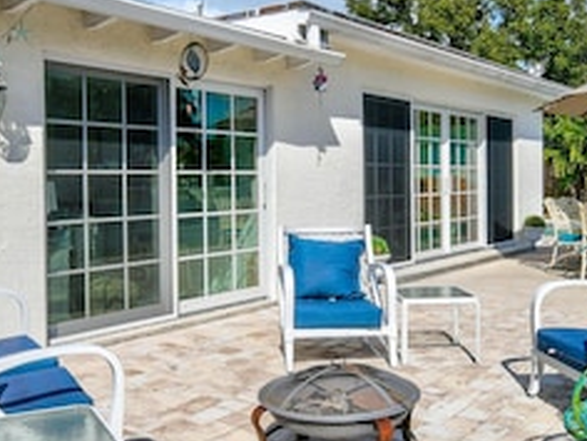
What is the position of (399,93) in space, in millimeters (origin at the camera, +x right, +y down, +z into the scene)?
(1452, -1749, 9366)

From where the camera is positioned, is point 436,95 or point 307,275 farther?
point 436,95

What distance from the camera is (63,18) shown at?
5390mm

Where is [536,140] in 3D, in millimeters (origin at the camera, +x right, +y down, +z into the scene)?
(4520, -1498, 12709)

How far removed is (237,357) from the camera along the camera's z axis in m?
5.37

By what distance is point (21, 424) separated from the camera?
2.49m

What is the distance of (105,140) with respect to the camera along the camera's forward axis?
5.90 m

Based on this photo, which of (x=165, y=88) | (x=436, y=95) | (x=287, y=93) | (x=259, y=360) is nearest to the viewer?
(x=259, y=360)

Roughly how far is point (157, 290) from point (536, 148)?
877 cm

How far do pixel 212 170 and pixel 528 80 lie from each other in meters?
6.79

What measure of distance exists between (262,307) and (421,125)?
13.8 feet

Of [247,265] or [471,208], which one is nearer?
[247,265]

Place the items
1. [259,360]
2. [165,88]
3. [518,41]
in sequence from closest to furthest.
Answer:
[259,360]
[165,88]
[518,41]

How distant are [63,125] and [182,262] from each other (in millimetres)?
1737

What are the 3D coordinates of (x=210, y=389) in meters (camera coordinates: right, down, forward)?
(-0.55, 1.11, 4.58)

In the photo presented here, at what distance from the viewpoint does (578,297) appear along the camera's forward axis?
8.12 m

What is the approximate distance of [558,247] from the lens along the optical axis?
10792 millimetres

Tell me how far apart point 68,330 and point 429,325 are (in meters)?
3.19

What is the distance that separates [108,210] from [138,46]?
1.44m

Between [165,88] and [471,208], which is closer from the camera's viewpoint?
[165,88]

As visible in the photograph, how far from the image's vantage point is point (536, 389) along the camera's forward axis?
4.38 m

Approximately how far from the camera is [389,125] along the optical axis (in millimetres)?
9203

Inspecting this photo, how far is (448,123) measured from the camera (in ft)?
34.6
